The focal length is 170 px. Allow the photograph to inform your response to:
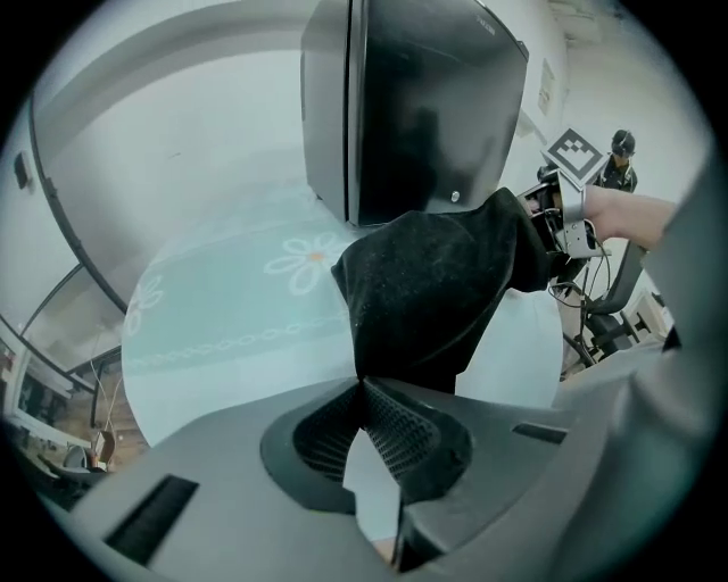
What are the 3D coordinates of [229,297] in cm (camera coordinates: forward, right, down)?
(20.0, -18.3, 0.9)

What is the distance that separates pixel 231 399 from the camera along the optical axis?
4.87 inches

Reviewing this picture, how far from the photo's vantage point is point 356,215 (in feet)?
0.833

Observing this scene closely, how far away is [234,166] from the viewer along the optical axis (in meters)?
0.490

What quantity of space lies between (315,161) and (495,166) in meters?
0.420

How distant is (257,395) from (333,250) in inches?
8.79

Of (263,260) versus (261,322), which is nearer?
(261,322)

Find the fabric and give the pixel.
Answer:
[425,290]

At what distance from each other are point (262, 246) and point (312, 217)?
13.2 cm

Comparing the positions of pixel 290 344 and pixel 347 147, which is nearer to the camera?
pixel 290 344

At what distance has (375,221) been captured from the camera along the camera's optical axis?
0.269 meters

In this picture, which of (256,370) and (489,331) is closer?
(256,370)

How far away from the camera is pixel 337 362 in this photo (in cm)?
16.0

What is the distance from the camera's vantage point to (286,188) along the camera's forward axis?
1.685ft

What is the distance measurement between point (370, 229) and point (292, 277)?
0.150m

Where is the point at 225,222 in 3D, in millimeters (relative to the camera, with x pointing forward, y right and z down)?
(352, -351, -176)

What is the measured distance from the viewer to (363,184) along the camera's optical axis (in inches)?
8.67

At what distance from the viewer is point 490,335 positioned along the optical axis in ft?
0.615
